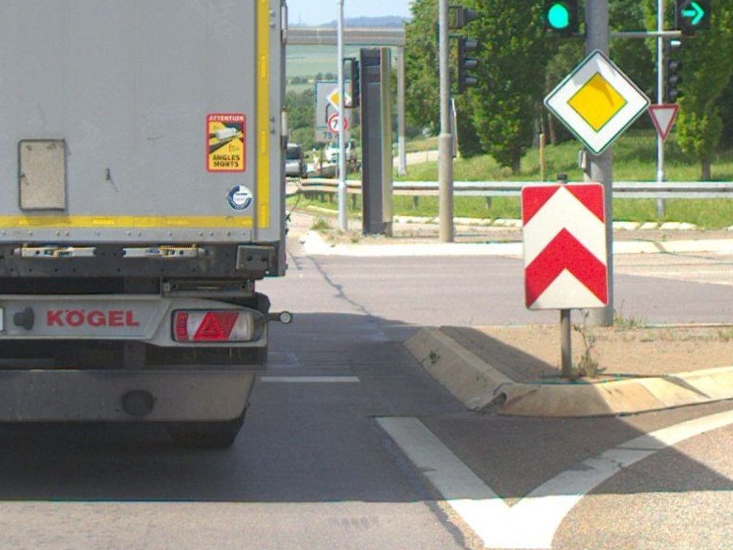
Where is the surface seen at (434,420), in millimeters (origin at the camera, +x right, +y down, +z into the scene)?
(389, 834, 18613)

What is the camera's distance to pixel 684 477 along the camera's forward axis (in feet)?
51.7

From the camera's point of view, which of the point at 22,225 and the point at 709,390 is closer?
the point at 22,225

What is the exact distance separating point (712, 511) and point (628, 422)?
450cm

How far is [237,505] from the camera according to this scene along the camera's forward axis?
13817 millimetres

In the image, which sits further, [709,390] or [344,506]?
[709,390]

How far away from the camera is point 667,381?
1971 cm

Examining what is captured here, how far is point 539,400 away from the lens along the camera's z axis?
19.0 m

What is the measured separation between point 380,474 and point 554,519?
198 cm

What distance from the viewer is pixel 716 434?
1803 centimetres

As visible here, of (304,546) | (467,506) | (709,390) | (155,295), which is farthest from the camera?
(709,390)

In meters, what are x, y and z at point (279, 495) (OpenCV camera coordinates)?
(-0.37, 0.93, 13.79)

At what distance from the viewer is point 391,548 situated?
12817 mm

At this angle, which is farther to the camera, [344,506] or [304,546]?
[344,506]

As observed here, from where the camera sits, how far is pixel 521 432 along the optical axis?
18.0 meters

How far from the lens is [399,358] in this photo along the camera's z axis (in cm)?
2401

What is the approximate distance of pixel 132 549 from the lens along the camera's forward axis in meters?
12.6

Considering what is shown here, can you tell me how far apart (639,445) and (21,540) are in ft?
18.0

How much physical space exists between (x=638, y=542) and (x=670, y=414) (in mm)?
6203

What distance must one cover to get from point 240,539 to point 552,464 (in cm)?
353

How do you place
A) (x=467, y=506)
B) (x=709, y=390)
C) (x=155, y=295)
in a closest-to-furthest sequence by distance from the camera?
1. (x=467, y=506)
2. (x=155, y=295)
3. (x=709, y=390)

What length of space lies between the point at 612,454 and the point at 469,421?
2.63 m

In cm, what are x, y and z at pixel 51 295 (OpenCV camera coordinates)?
(-163, 11, 1659)
